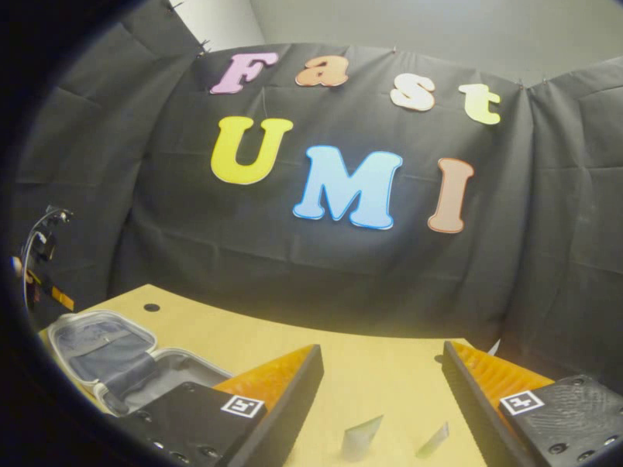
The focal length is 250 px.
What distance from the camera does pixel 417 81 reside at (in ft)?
2.658

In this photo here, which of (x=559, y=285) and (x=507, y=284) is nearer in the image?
(x=559, y=285)

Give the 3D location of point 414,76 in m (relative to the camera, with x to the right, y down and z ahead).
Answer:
(0.384, -0.791, 0.813)

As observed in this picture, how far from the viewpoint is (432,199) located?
30.52 inches

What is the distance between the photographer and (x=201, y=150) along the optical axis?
3.078 ft

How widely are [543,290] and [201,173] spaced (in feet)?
4.504

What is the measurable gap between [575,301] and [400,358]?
58.6 centimetres

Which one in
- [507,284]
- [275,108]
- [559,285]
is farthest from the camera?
[275,108]

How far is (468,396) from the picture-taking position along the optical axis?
7.2cm

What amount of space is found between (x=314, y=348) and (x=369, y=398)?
1.384 feet

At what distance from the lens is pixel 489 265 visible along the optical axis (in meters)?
0.724

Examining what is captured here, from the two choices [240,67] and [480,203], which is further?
[240,67]

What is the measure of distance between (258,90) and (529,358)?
5.275 feet

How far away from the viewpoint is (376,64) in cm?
84.3

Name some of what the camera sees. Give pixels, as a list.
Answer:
- suitcase [106, 338]

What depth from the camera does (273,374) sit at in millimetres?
110

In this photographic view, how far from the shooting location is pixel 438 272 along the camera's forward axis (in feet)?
2.509

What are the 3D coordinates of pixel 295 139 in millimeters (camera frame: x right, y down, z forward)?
(-77, -390, 871)
